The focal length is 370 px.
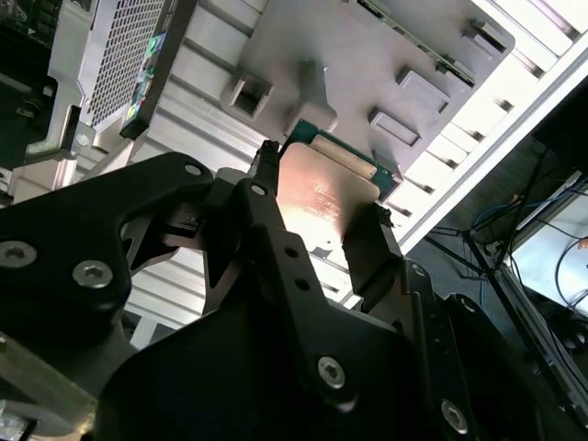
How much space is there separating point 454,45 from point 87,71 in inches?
12.28

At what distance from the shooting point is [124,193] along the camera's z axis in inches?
3.32

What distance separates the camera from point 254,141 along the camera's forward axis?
41.2cm

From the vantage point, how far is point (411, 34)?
326 mm

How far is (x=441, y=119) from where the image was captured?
38.2 centimetres

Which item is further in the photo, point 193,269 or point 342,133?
point 193,269

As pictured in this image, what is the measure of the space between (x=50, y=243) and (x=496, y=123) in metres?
0.431

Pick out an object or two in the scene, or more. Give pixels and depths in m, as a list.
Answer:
- fixture (367,55): 0.350 m
- cpu (322,198): 0.147 m

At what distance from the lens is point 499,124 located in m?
0.390

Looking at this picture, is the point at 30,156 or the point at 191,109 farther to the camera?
the point at 191,109

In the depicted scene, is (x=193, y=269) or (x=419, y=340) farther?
(x=193, y=269)

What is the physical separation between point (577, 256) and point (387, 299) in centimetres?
165.2

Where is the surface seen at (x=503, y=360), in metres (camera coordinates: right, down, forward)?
(0.054, 0.036, 0.092)

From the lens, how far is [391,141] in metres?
0.398

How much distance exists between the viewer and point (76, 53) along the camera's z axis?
204mm

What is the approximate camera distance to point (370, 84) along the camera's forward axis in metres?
0.366

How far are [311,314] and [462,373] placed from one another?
1.46 inches

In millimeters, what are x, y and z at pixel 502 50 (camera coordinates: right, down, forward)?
(188, -151, 324)
